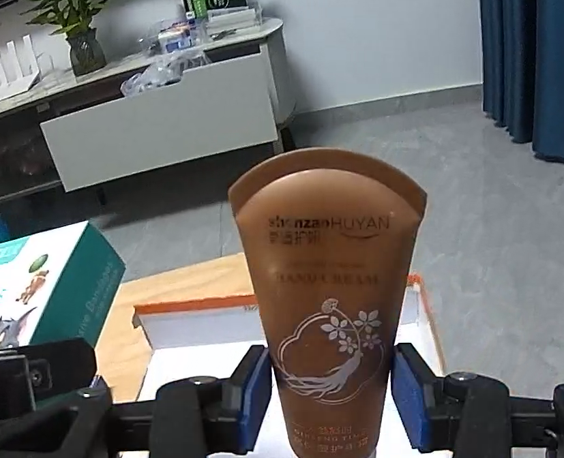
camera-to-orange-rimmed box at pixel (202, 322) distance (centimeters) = 39
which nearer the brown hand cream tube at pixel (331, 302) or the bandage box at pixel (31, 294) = brown hand cream tube
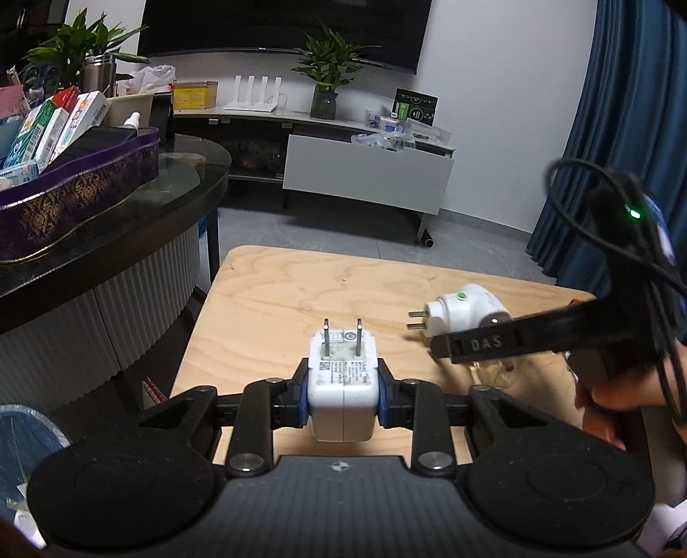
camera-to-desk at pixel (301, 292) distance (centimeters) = 30
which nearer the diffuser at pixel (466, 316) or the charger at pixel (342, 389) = charger
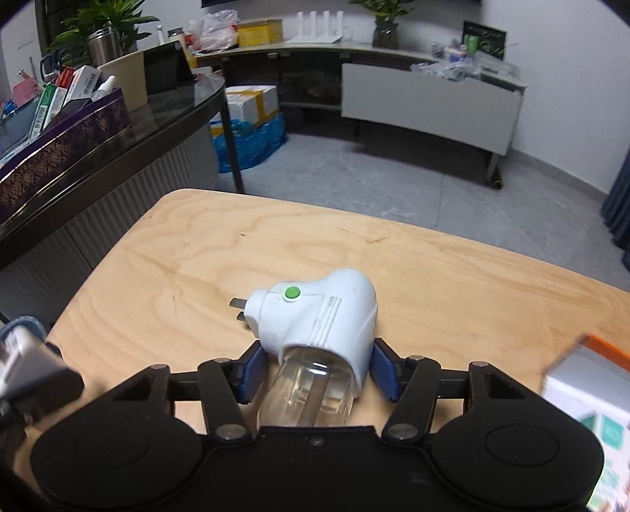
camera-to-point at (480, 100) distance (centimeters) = 69
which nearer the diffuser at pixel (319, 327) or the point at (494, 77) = diffuser at pixel (319, 327)
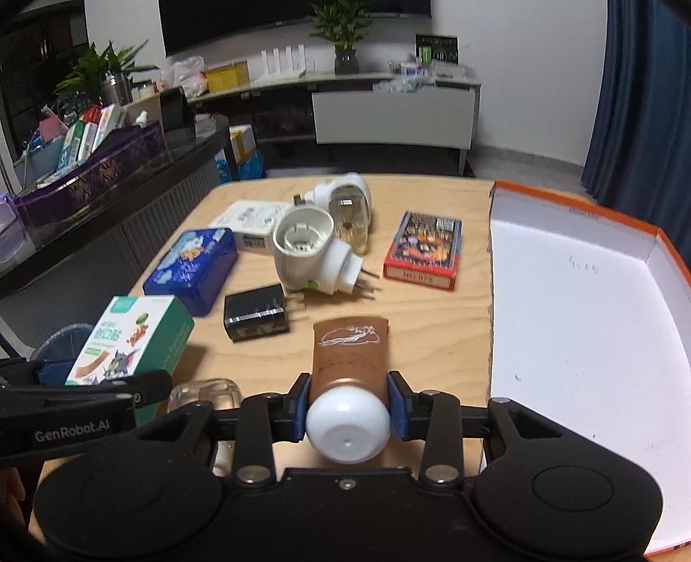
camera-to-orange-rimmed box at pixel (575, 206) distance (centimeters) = 27
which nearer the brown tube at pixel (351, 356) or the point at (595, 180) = brown tube at pixel (351, 356)
